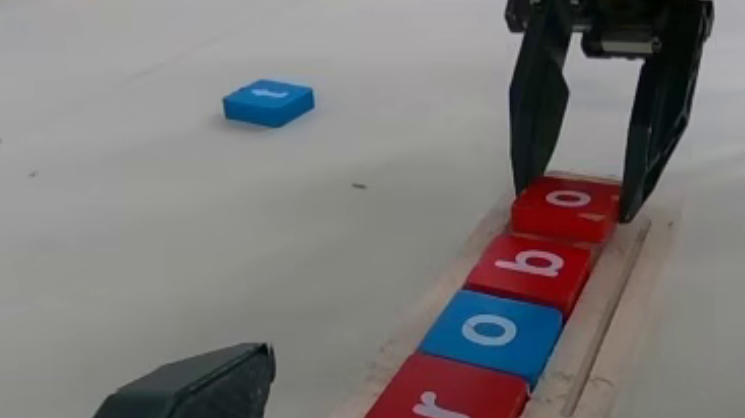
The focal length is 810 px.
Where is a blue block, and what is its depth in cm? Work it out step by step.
Pixel: (482, 331)
Edge pixels: (441, 315), (551, 350)
Span in pixels = sqrt((551 - 441)^2 + (350 - 315)^2) = 115 px
Physical span ≈ 3.1 cm
Distance from the camera = focal length * physical span / span in pixels = 810 * 3.1 / 115 = 21.8 cm
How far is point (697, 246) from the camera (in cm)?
26.6
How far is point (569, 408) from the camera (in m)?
0.189
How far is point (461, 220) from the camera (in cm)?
27.7
